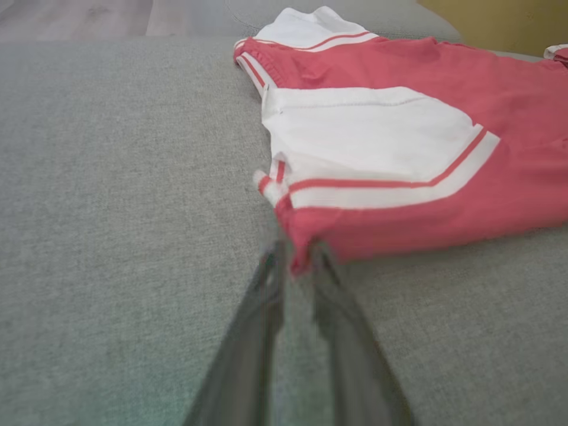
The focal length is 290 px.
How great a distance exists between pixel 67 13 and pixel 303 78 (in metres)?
1.886

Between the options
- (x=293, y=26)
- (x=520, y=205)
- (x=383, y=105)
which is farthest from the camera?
(x=293, y=26)

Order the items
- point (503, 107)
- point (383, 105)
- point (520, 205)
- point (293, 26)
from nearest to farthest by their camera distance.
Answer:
point (520, 205)
point (383, 105)
point (503, 107)
point (293, 26)

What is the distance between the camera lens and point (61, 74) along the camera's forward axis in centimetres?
22.8

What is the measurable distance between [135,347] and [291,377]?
0.058 m

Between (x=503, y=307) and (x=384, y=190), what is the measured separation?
83 mm

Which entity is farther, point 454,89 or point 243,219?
point 454,89

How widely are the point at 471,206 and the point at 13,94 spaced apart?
0.988ft

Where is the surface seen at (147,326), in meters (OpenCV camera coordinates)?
(-0.052, 0.043, 0.109)

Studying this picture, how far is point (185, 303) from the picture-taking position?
0.116 meters

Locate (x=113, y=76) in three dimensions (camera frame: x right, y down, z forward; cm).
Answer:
(-13.1, -10.5, 22.8)

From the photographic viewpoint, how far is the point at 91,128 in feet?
0.589

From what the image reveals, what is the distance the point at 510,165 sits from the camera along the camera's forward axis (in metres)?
0.165

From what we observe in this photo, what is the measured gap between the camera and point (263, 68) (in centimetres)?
21.4

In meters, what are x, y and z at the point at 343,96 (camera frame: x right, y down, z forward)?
(0.039, -0.075, 0.189)

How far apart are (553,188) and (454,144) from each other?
0.222ft

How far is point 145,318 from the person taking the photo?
11.1 cm

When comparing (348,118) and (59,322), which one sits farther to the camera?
(348,118)

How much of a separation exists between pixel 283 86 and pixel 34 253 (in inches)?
6.77

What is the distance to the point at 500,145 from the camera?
171 mm

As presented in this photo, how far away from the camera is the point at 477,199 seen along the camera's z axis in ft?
0.466

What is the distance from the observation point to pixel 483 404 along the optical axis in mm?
103

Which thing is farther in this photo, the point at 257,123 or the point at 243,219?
the point at 257,123
